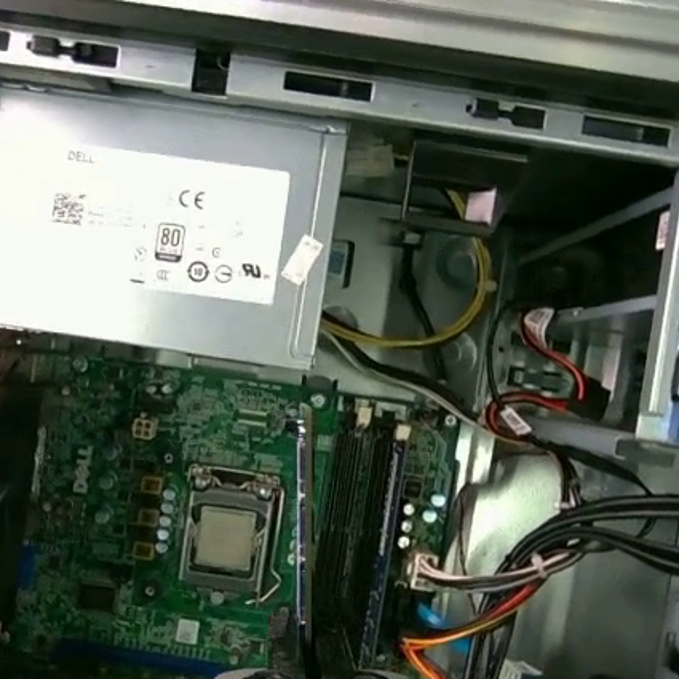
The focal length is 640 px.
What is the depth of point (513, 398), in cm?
30.2
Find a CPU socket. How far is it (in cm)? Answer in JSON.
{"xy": [230, 534], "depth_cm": 34.2}
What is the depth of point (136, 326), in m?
0.204
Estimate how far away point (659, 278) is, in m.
0.210
